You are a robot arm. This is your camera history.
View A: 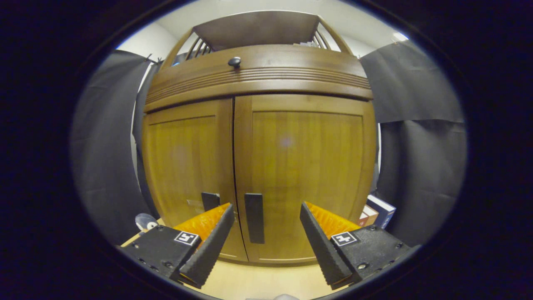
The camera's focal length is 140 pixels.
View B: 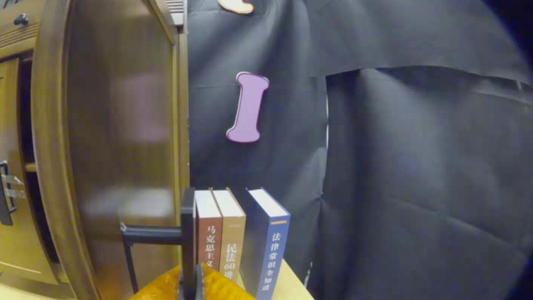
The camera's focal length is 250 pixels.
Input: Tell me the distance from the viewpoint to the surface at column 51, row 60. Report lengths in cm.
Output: Approximately 5.9 centimetres.
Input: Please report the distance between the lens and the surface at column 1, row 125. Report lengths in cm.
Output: About 20.8 centimetres.
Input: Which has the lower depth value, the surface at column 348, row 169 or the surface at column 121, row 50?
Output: That would be the surface at column 121, row 50.
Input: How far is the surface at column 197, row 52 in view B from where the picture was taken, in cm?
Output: About 79.8 centimetres.
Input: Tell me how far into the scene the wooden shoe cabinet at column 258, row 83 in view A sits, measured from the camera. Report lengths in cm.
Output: Close to 20.3 centimetres.
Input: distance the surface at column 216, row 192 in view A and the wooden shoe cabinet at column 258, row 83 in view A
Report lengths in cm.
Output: They're about 24.9 centimetres apart.
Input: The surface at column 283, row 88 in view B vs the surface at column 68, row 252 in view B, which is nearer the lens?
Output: The surface at column 68, row 252 in view B is closer to the camera.
